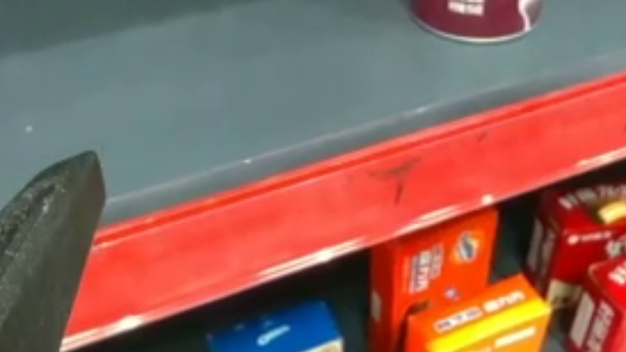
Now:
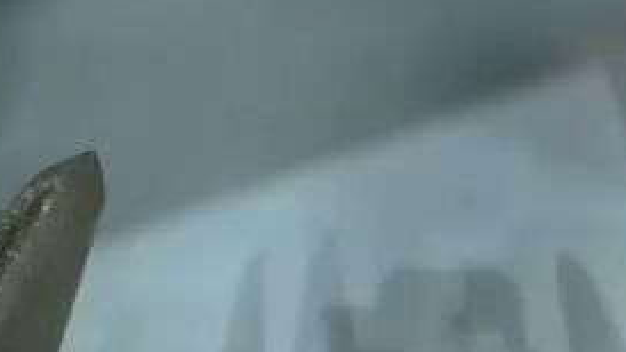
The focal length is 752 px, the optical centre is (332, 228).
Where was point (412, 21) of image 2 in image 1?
out of view
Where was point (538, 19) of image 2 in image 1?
out of view
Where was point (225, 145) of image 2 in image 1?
[107, 9]
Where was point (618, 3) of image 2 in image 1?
out of view
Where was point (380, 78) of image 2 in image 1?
out of view
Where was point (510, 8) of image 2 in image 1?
out of view
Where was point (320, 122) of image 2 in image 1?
out of view
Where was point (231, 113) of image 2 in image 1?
out of view
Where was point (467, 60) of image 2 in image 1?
out of view
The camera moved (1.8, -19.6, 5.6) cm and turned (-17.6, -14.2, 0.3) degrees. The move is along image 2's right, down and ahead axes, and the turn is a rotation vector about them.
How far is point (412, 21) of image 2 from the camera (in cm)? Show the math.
In image 1: out of view, so can't triangulate
Estimated depth ≈ 30.7 cm
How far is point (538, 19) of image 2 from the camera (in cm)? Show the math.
In image 1: out of view, so can't triangulate
Estimated depth ≈ 29.5 cm
